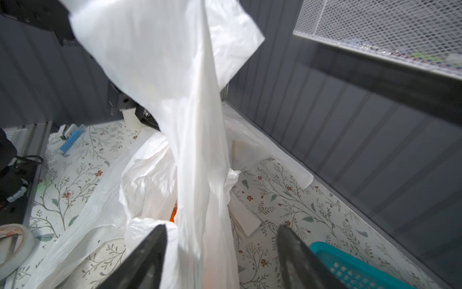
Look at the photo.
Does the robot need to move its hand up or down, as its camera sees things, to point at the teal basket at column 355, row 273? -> down
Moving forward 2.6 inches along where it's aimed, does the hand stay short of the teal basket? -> Yes.
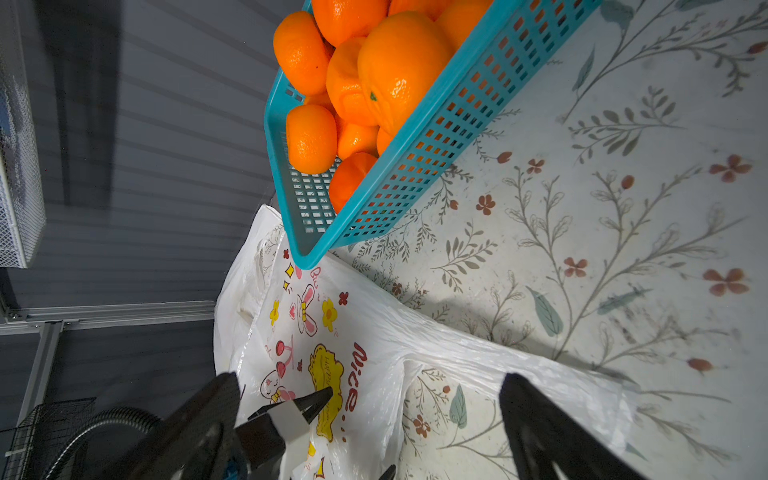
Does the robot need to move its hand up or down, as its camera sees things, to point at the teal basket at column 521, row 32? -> up
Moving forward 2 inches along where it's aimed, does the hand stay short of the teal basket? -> Yes.
